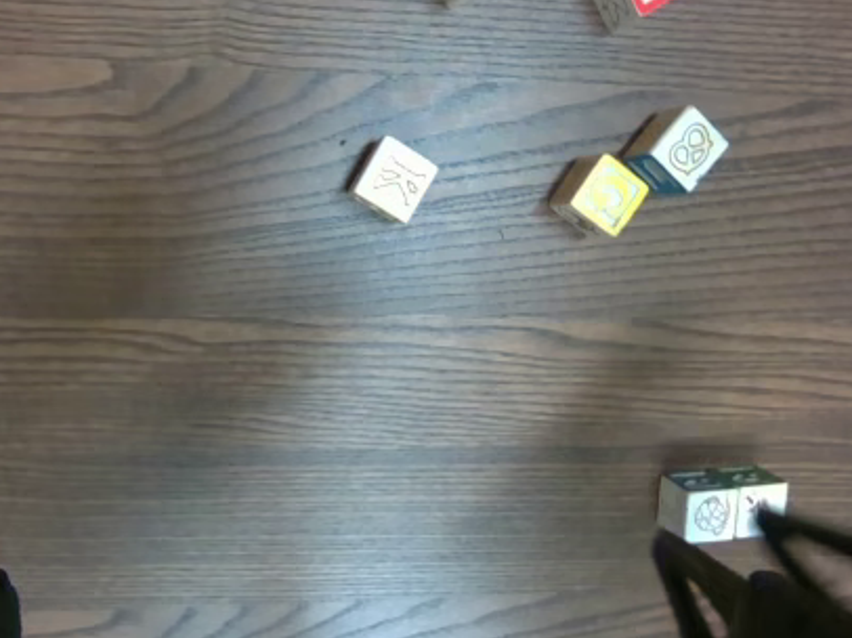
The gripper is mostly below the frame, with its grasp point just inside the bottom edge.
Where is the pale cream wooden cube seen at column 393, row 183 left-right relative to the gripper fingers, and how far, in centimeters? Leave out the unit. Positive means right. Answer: 1.3
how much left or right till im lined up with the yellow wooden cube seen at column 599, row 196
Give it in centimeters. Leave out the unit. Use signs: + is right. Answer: 11.2
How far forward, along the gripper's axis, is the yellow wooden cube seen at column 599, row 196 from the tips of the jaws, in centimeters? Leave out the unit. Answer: 26.0
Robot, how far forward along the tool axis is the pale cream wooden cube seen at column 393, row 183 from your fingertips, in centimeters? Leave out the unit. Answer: 25.0
